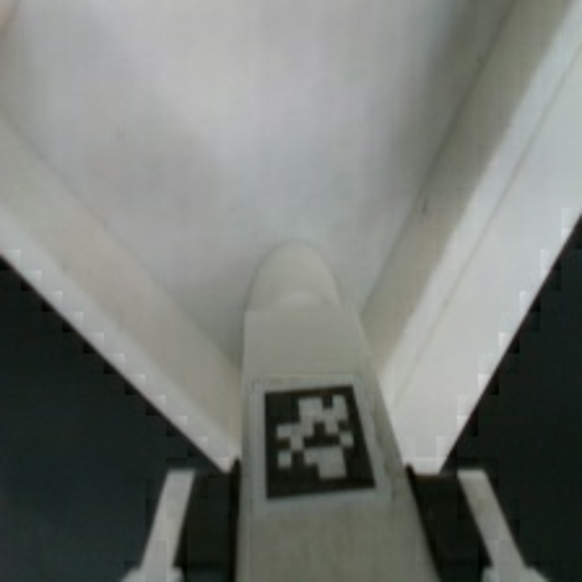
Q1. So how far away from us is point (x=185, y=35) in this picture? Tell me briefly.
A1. 4.9 inches from the camera.

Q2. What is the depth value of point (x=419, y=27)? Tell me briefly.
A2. 5.0 inches, roughly.

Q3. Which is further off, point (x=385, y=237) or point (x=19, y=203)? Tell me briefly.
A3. Point (x=385, y=237) is further away.

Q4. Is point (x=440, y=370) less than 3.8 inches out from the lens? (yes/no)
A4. no

